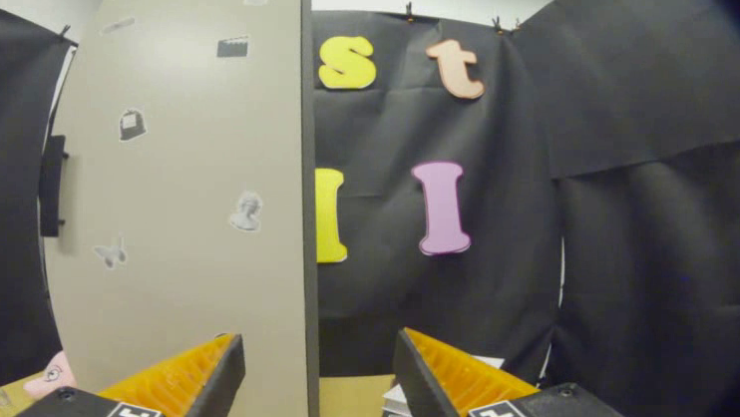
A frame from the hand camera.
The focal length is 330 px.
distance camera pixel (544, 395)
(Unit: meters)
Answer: 0.075
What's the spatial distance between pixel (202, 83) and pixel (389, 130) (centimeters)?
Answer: 75.2
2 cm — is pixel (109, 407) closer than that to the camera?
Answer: Nope.
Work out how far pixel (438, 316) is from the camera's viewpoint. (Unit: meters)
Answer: 0.946
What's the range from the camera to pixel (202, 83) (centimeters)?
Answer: 29.5
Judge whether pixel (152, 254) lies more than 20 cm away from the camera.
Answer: Yep.
